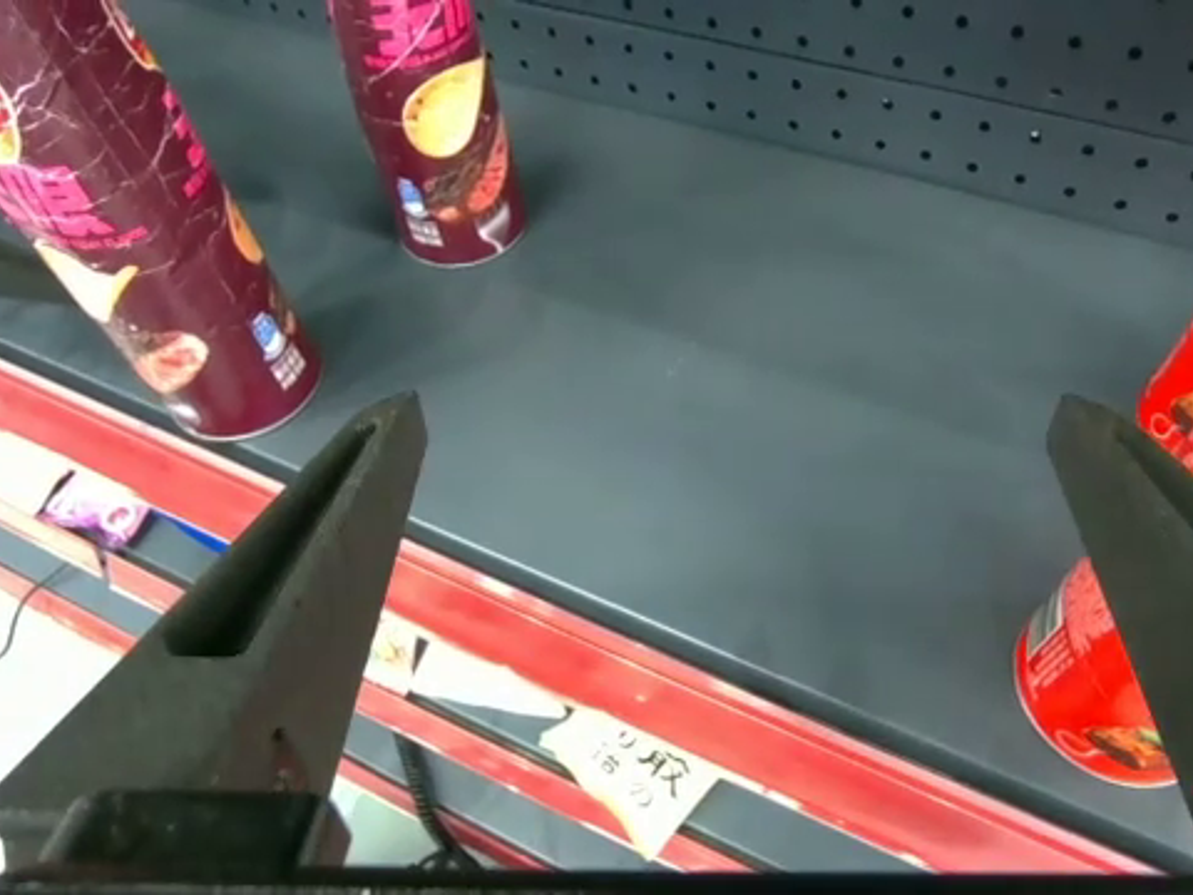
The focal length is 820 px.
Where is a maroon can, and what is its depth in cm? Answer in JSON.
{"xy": [416, 65], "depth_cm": 30.8}
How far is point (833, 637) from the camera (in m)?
0.278
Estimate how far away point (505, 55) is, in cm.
47.9
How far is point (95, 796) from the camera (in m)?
0.062
